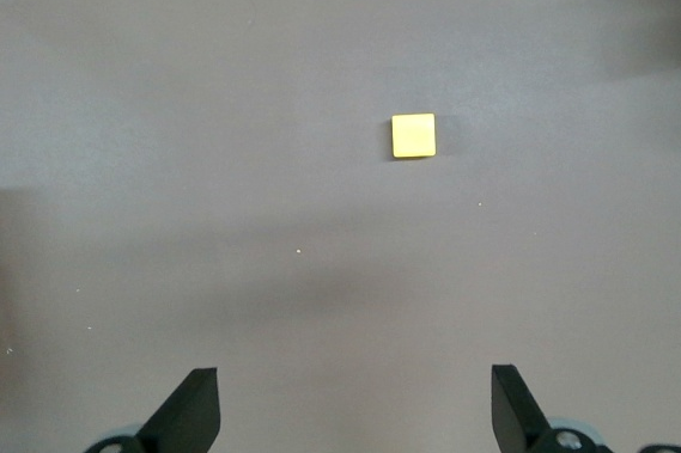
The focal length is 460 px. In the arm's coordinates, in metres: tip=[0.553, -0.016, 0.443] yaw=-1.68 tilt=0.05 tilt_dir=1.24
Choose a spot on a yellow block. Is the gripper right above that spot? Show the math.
Yellow block: at (413, 129)
Where the gripper would land: (391, 216)
Error right in the image: about 0.027 m
Error up in the image: about 0.110 m
Image right, in the arm's axes = (cos(yaw), sin(yaw)) = (cos(-1.68), sin(-1.68)) = (-0.109, -0.994)
Image up, in the arm's axes = (-sin(yaw), cos(yaw)) = (0.994, -0.109)
Move = error right * image right + error up * image up = 0.027 * (-0.109, -0.994) + 0.110 * (0.994, -0.109) = (0.106, -0.039) m
Goal = tip + move = (0.553, -0.016) + (0.106, -0.039) = (0.659, -0.055) m
Length of the move = sqrt(0.106^2 + (-0.039)^2) = 0.113 m
Lined up (within 0.02 m)? 0.113 >= 0.02, so no
